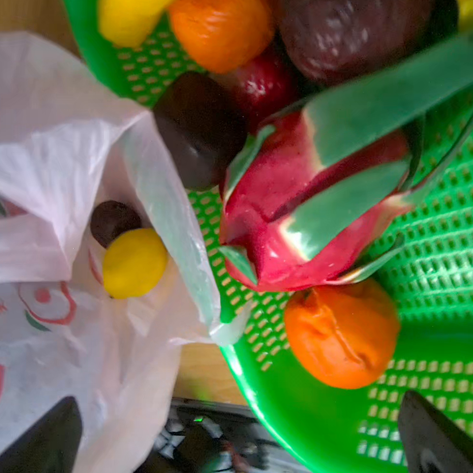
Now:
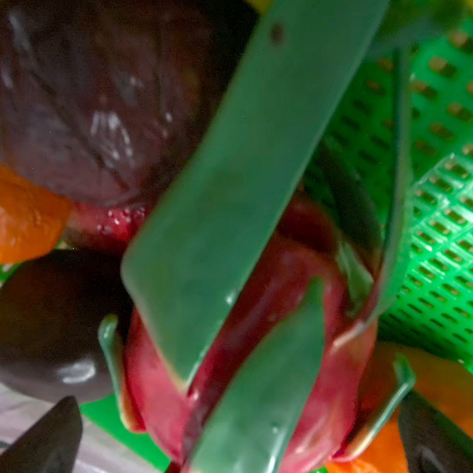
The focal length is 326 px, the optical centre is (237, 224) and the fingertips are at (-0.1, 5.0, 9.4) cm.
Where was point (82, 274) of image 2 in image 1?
[224, 107]
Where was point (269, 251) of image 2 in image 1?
[396, 130]
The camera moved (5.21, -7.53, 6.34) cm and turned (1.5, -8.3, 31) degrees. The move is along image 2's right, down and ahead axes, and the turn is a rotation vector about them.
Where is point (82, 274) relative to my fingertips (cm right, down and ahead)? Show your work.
In image 1: (224, 107)
Lens distortion: small
With the camera's turn undone = (224, 107) rotated by (-1.5, 8.3, -31) degrees = (214, 128)
Disparity in y = 128 - 274 = -146 px
Pixels from centre = 128 - 224 = -96 px
Depth = (focal length * move down - pixels from centre * move ahead) / disparity = (326 * (-7.53) - (-96) * 6.34) / (-146) = (-2454.78 - (-608.64)) / (-146) = -1846.14 / (-146) = 12.6 cm
Right of the camera = (x - centre x) * depth / focal length = (82 - 237) * 12.6 / 326 = -6.0 cm
Down from the camera = (y - centre y) * depth / focal length = (274 - 224) * 12.6 / 326 = 1.9 cm
Offset = (right, down, depth) - fingertips = (-6.0, 1.9, 12.6) - (-0.1, 5.0, 9.4) = (-5.9, -3.1, 3.2) cm
If I closed now, would that point be between the fingertips? no
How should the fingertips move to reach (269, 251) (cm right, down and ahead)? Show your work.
In image 1: (396, 130)
Lens distortion: small
With the camera's turn undone = (396, 130) rotated by (-1.5, 8.3, -31) degrees = (379, 47)
Disparity in y = 47 - 251 = -204 px
Pixels from centre = 47 - 224 = -177 px
Depth = (focal length * move down - pixels from centre * move ahead) / disparity = (326 * (-7.53) - (-177) * 6.34) / (-204) = (-2454.78 - (-1122.18)) / (-204) = -1332.6 / (-204) = 6.5 cm
Right of the camera = (x - centre x) * depth / focal length = (269 - 237) * 6.5 / 326 = 0.6 cm
Down from the camera = (y - centre y) * depth / focal length = (251 - 224) * 6.5 / 326 = 0.5 cm
Offset = (right, down, depth) - fingertips = (0.6, 0.5, 6.5) - (-0.1, 5.0, 9.4) = (0.7, -4.5, -2.9) cm
If I closed now, would that point be between the fingertips? no
